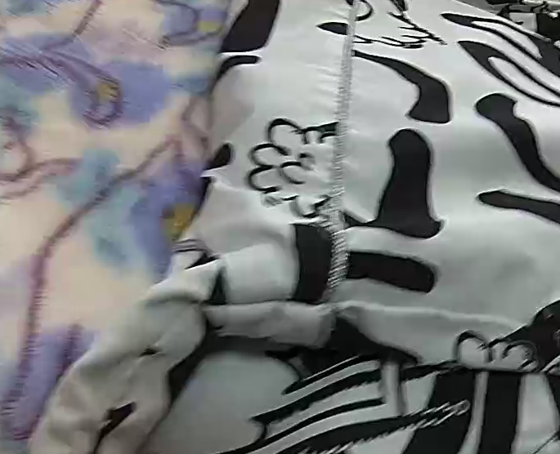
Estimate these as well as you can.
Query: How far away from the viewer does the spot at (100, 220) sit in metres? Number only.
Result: 0.156
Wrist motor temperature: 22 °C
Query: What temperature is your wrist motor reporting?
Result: My wrist motor is reporting 22 °C.
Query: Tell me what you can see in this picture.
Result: A crumpled white cloth with bold black markings and a visible seam lies beside a soft, fuzzy cloth in cream, purple and blue.
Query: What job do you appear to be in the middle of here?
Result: I seem to be handling or folding some fabric, though the exact task isn't certain.
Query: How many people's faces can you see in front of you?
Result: None
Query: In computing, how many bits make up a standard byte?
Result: Eight bits
